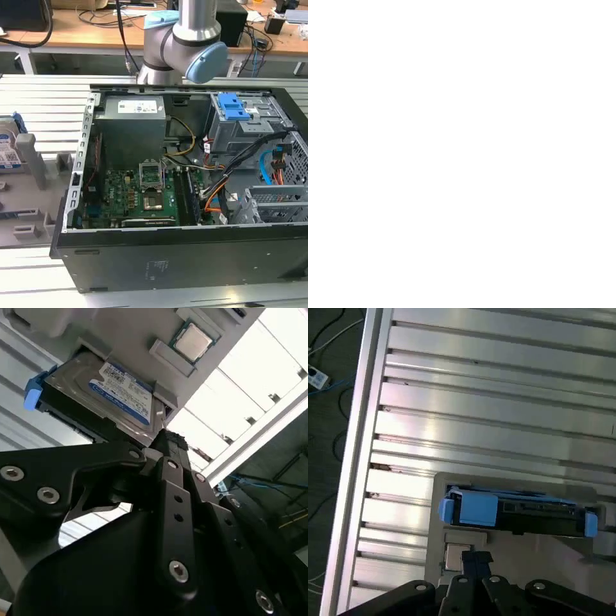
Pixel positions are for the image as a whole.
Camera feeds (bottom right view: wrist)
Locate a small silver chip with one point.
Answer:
(456, 555)

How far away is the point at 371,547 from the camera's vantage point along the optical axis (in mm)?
339

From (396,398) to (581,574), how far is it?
0.341m

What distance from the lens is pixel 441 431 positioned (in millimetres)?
348

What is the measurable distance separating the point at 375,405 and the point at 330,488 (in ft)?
3.214

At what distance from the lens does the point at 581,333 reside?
0.358 meters

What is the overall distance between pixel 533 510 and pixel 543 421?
0.194 metres

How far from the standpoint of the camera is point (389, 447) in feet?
1.136

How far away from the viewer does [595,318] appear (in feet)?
1.181

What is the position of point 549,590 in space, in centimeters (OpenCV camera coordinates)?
(3.5, 5.2, 10.2)

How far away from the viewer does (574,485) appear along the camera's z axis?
0.343m

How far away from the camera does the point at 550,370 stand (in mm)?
355

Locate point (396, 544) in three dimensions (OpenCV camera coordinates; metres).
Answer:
(-0.089, 0.112, 0.339)

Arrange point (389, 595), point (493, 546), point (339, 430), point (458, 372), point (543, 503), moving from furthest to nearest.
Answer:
point (339, 430) → point (458, 372) → point (493, 546) → point (543, 503) → point (389, 595)

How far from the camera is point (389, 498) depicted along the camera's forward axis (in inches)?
13.50

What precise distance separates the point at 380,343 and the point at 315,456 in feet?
3.310

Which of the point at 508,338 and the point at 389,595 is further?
the point at 508,338

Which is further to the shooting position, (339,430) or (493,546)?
(339,430)
